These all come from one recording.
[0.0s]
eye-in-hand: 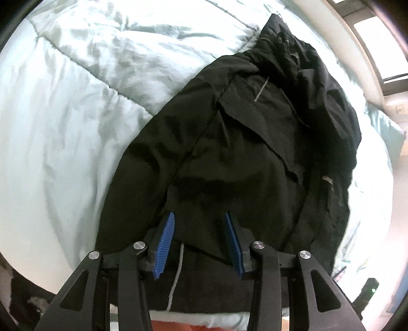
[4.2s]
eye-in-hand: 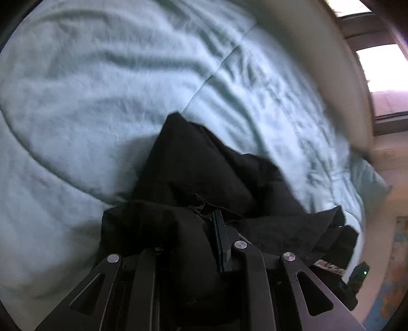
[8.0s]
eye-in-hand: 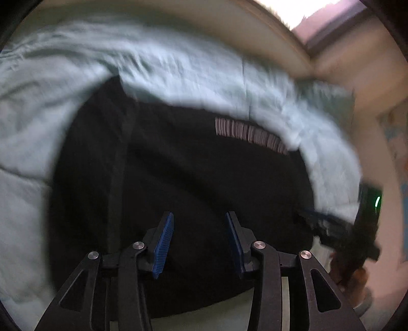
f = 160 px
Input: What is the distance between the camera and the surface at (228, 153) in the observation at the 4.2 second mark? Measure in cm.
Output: 18.2
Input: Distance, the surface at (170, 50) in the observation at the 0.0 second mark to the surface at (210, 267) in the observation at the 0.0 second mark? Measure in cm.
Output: 26.9
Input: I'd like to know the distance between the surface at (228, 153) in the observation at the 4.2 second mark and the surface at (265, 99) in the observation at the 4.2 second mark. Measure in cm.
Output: 15.7
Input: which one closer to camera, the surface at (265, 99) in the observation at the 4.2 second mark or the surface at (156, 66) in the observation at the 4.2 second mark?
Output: surface at (156, 66) in the observation at the 4.2 second mark
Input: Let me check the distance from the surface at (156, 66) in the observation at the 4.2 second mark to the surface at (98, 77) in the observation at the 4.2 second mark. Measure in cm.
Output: 6.7
